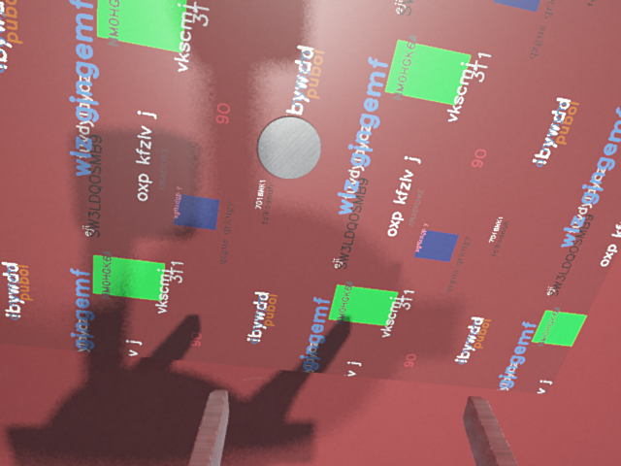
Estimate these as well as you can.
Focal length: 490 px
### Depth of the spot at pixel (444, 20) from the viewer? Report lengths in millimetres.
roughly 139 millimetres

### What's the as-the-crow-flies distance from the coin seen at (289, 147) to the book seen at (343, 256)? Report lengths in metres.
roughly 0.043 metres

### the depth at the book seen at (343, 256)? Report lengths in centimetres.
roughly 16.8 centimetres

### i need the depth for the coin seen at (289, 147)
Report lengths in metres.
roughly 0.148 metres

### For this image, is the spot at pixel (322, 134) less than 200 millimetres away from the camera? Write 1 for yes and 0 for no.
1

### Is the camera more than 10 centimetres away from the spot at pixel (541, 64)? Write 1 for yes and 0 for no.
1

